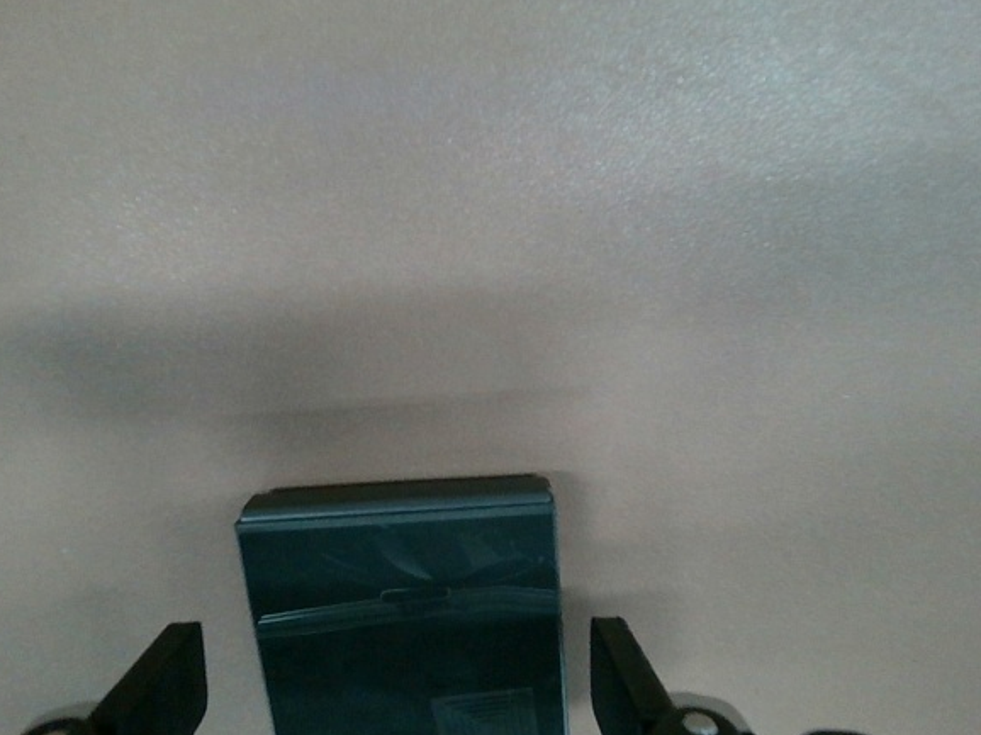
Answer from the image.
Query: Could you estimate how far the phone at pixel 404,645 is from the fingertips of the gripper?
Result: 19 mm
